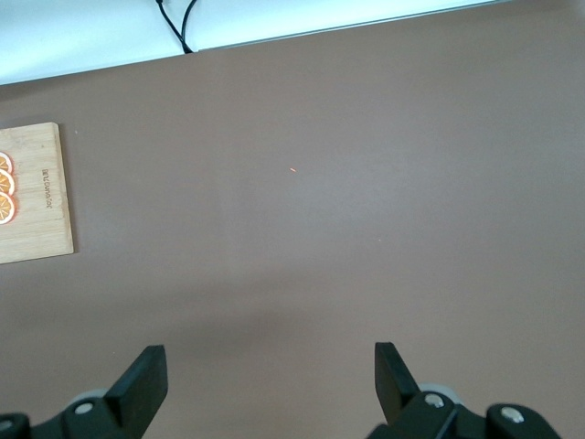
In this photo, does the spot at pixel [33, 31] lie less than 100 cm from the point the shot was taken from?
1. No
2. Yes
2
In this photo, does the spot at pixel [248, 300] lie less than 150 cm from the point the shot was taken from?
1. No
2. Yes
2
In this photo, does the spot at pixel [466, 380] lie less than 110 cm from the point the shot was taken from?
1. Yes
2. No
1
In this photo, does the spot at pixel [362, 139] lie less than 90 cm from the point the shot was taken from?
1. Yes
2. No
1
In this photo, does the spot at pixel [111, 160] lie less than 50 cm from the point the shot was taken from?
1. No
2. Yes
1
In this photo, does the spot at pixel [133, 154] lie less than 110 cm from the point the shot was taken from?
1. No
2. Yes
2
